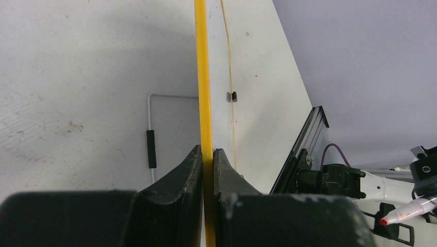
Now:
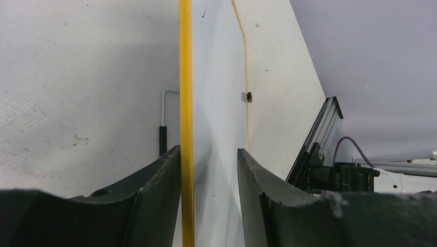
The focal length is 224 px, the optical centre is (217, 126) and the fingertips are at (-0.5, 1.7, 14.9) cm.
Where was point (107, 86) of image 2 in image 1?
[103, 78]
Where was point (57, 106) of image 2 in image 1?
[54, 93]
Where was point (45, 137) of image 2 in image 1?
[40, 121]
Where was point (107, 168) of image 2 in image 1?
[100, 157]
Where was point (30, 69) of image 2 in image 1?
[30, 55]
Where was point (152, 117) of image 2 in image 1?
[141, 116]
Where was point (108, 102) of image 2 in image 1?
[104, 93]
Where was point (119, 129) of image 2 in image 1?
[113, 121]
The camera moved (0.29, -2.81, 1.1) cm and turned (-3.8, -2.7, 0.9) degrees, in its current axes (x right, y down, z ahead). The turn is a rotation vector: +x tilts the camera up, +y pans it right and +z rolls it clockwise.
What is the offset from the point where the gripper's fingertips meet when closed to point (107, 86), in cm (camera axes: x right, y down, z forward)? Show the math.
Match in image 1: (103, 78)
Lens distortion: small
Corrected for the turn = (103, 78) rotated by (3.8, 2.7, -0.9) degrees = (113, 65)
Shift in y = 65 - 86 = -21 px
Pixels from centre = 65 - 126 = -61 px
Depth = (focal length * move down - pixels from centre * move ahead) / shift = (224 * (-2.81) - (-61) * 1.1) / (-21) = (-629.44 - (-67.1)) / (-21) = -562.34 / (-21) = 26.8 cm
Right of the camera = (x - centre x) * depth / focal length = (107 - 217) * 26.8 / 224 = -13.2 cm
Down from the camera = (y - centre y) * depth / focal length = (86 - 126) * 26.8 / 224 = -4.8 cm
Offset = (right, down, depth) - fingertips = (-13.2, -4.8, 26.8) - (-0.5, 1.7, 14.9) = (-12.7, -6.5, 11.9) cm
Between the fingers? no
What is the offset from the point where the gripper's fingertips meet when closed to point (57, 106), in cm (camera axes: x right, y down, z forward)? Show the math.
Match in image 1: (54, 93)
Lens distortion: small
Corrected for the turn = (54, 93) rotated by (3.8, 2.7, -0.9) degrees = (67, 81)
Shift in y = 81 - 106 = -25 px
Pixels from centre = 81 - 126 = -45 px
Depth = (focal length * move down - pixels from centre * move ahead) / shift = (224 * (-2.81) - (-45) * 1.1) / (-25) = (-629.44 - (-49.5)) / (-25) = -579.94 / (-25) = 23.2 cm
Right of the camera ~ -16.8 cm
Down from the camera ~ -2.1 cm
Offset = (right, down, depth) - fingertips = (-16.8, -2.1, 23.2) - (-0.5, 1.7, 14.9) = (-16.3, -3.8, 8.3) cm
Between the fingers? no
